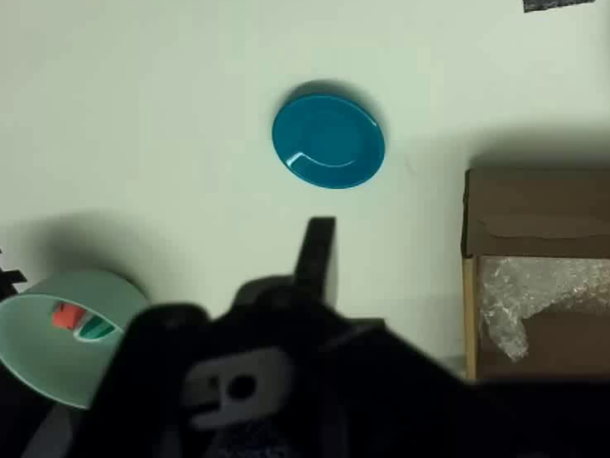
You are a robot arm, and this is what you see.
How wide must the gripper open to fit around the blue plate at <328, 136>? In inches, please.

about 3.8 inches

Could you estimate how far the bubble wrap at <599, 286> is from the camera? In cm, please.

about 53.7 centimeters

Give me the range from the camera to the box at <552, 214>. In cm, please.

about 45.2 centimeters

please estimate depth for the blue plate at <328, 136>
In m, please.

about 0.526 meters

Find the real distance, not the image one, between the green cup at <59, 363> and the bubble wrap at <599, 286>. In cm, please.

about 56.9 centimeters

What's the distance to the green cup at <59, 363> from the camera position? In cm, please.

about 66.3 centimeters

